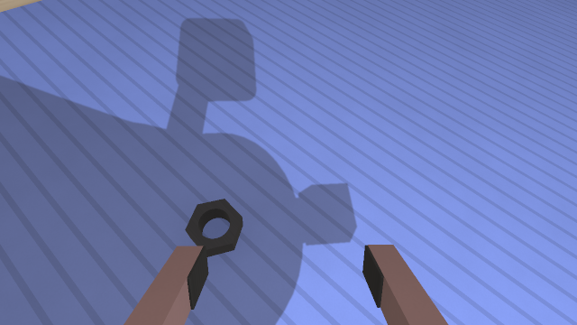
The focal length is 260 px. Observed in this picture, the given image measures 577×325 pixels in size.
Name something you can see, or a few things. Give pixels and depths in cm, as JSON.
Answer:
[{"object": "nut", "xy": [206, 216], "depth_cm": 14.7}]

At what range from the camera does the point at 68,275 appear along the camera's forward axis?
0.131 meters

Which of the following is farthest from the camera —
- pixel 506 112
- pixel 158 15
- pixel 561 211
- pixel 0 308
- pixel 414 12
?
pixel 414 12

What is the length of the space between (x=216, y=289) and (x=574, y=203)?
250 mm

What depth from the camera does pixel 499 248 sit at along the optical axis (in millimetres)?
163

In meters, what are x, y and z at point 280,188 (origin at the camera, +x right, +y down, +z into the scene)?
(-0.005, 0.017, 0.170)

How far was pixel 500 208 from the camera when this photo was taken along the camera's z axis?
0.179m

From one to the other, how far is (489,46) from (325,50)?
19.4cm

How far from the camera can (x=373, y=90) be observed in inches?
9.16

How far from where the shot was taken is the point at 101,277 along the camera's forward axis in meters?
0.132

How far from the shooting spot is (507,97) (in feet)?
0.812

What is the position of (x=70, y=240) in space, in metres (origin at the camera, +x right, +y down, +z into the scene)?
(-0.115, 0.041, 0.140)

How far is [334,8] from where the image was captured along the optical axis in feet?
0.999

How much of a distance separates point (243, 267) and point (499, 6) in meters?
0.458

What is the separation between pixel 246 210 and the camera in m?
0.159

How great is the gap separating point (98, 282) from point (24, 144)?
4.26 inches

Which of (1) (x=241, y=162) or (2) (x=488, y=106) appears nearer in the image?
(1) (x=241, y=162)

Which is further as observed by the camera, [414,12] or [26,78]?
[414,12]
